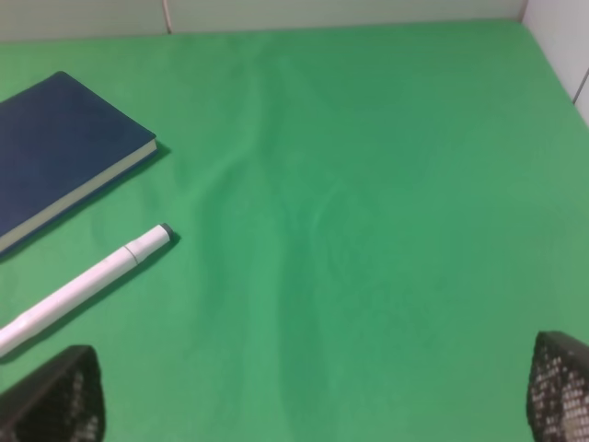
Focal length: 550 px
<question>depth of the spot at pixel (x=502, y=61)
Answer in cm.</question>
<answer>59.4 cm</answer>
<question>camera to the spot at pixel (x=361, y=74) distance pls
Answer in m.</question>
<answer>0.592 m</answer>
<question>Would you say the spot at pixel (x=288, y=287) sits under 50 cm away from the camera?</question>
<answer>yes</answer>
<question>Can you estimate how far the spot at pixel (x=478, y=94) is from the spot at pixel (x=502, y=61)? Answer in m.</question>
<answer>0.067 m</answer>
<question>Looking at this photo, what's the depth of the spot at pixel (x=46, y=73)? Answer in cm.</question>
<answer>62.0 cm</answer>
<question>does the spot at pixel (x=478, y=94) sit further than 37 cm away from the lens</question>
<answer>yes</answer>
